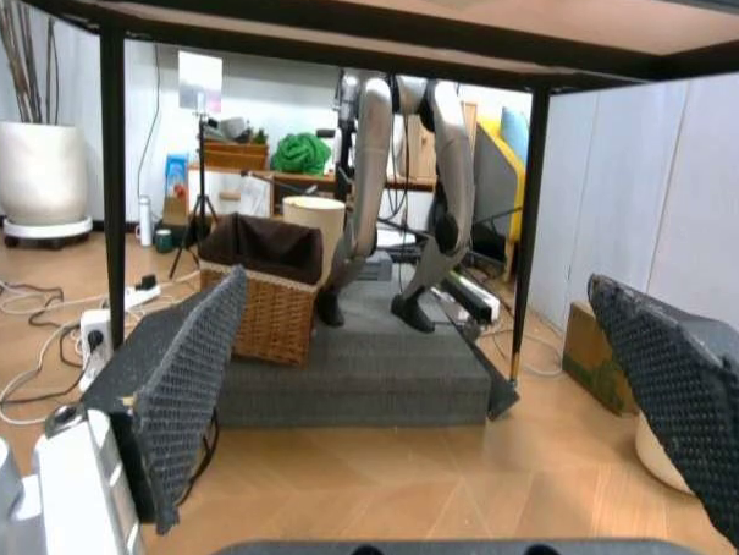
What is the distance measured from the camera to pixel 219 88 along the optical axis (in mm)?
2037

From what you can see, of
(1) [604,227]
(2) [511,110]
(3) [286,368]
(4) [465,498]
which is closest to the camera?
(4) [465,498]

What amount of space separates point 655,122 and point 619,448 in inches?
31.87

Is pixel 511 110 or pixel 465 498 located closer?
pixel 465 498

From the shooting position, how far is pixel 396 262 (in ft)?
6.915

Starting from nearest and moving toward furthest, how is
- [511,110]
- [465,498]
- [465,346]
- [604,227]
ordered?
[465,498] → [465,346] → [604,227] → [511,110]

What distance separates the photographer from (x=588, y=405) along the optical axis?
1284mm

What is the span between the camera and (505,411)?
1.220m

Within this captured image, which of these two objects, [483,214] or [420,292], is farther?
[483,214]

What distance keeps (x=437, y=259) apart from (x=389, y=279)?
55.2 cm

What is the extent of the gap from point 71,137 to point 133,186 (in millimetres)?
427

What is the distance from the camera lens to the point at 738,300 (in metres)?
1.041

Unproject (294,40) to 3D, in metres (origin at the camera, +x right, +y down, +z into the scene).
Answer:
(-0.176, -0.423, 0.941)

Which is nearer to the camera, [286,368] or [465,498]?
[465,498]

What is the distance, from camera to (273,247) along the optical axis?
1.409 meters

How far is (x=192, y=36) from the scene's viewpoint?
0.927 meters

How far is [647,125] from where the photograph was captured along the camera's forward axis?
1.319m

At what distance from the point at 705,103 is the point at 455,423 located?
101.4 centimetres

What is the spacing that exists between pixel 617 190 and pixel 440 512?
115.8 cm

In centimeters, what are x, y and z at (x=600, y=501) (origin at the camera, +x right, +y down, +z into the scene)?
(55.8, 40.5, 93.8)

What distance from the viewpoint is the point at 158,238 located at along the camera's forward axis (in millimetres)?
2244

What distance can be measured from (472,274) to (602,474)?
1447 mm

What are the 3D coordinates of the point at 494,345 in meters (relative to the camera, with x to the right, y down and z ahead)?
(0.518, 0.209, 1.624)
